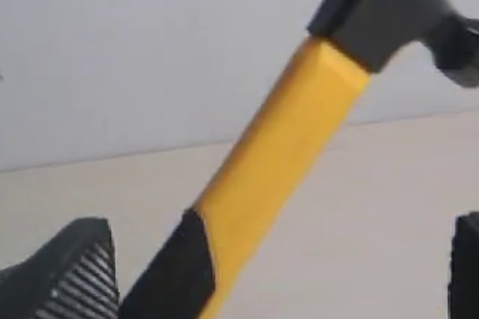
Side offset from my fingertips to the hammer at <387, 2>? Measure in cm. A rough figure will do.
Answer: 4 centimetres right
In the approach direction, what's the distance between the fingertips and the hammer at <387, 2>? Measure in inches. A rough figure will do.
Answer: Around 6 inches
